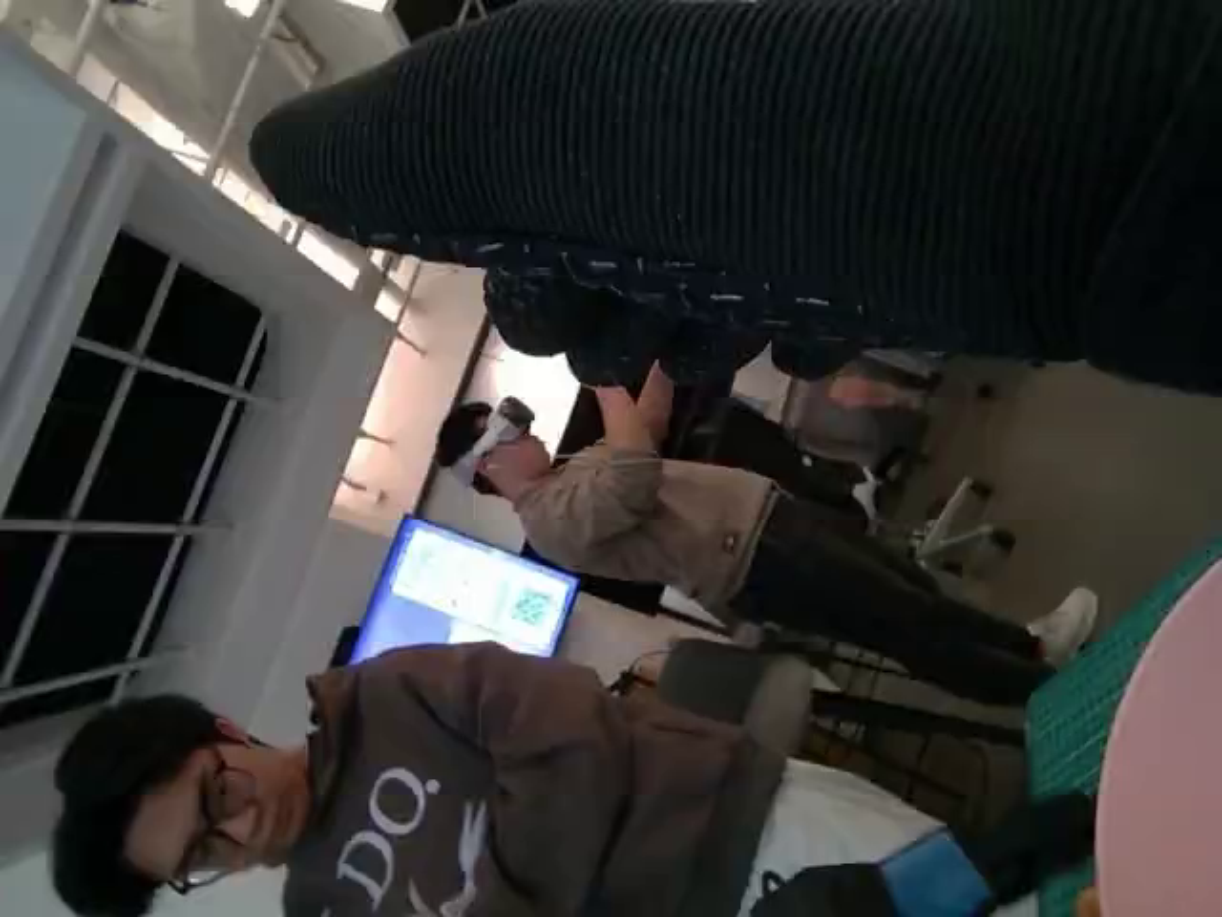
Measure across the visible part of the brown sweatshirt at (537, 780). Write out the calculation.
Physical size ≈ 49.0 cm
Opposite edges: (314, 780), (778, 780)
Size in pixels = 778 − 314 = 464 px
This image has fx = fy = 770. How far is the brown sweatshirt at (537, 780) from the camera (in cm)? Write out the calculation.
Depth = focal length × physical size ÷ size in pixels = 770 × 49.0 ÷ 464 = 81.3 cm
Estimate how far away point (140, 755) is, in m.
0.702
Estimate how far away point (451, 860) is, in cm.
75.8
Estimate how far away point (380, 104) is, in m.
0.084
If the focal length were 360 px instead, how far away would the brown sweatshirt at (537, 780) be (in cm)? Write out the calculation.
Depth = focal length × physical size ÷ size in pixels = 360 × 49.0 ÷ 464 = 38.0 cm
